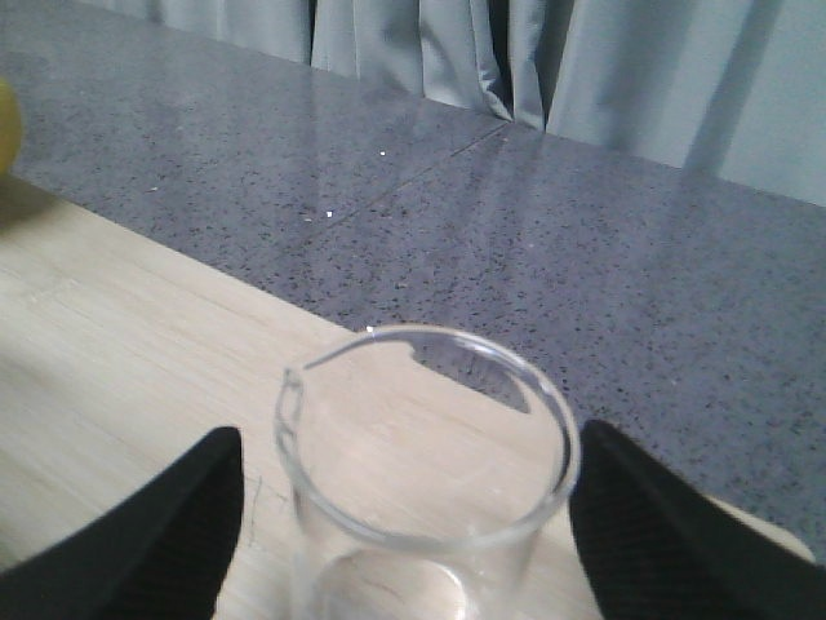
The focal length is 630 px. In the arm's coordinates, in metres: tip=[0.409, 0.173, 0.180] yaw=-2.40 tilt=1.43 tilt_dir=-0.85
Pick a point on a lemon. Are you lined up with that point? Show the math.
Lemon: pixel (9, 113)
Where the gripper would land, going straight down: (407, 605)
Gap right in the image ≈ -0.154 m
Gap up in the image ≈ 0.163 m
Image right, in the arm's axes = (cos(yaw), sin(yaw)) = (cos(-2.40), sin(-2.40)) = (-0.737, -0.675)
Image up, in the arm's axes = (-sin(yaw), cos(yaw)) = (0.675, -0.737)
Move = gap right * image right + gap up * image up = -0.154 * (-0.737, -0.675) + 0.163 * (0.675, -0.737) = (0.224, -0.016) m
New position = tip + move = (0.409, 0.173) + (0.224, -0.016) = (0.633, 0.157) m
Length of the move = sqrt(0.224^2 + (-0.016)^2) = 0.225 m
Lined up (within 0.02 m)? 0.225 >= 0.02, so no
